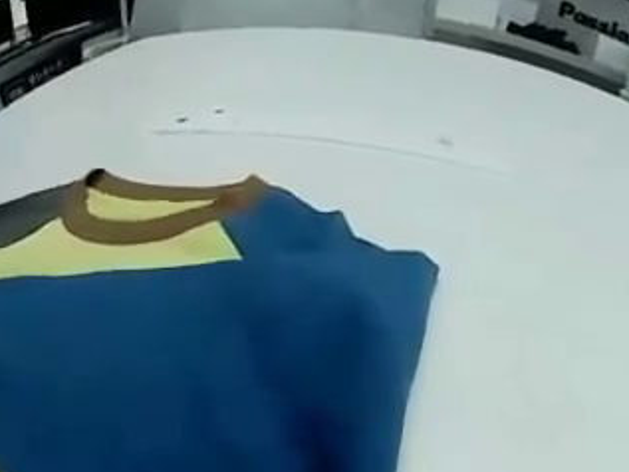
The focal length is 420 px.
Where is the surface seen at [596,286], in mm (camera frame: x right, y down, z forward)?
(160, 19, 199)

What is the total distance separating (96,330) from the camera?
0.521 feet

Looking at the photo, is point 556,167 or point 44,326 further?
point 556,167

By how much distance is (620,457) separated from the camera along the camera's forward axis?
0.118 meters

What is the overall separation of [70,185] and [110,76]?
412mm

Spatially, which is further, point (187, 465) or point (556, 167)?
point (556, 167)

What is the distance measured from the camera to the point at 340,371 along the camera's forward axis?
137mm

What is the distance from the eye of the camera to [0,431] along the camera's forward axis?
121 millimetres

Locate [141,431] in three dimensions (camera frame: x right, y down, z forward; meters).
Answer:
(-0.061, 0.064, 0.124)

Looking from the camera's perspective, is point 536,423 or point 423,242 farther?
point 423,242

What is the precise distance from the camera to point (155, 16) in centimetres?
192.2

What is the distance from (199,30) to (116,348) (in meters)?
1.034

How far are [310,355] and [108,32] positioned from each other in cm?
252.1

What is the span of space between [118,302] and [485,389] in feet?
0.527

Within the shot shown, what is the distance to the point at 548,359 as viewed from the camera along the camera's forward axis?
158 millimetres

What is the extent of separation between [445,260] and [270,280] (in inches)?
3.65

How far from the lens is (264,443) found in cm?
12.2

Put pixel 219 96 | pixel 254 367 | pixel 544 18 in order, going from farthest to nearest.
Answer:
pixel 544 18, pixel 219 96, pixel 254 367

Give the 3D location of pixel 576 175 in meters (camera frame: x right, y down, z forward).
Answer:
(0.225, -0.067, 0.316)

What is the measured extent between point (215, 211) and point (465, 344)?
0.150 meters

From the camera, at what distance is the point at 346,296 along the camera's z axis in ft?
0.533

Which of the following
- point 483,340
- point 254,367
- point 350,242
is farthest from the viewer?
point 350,242

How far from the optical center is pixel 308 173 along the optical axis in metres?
0.279
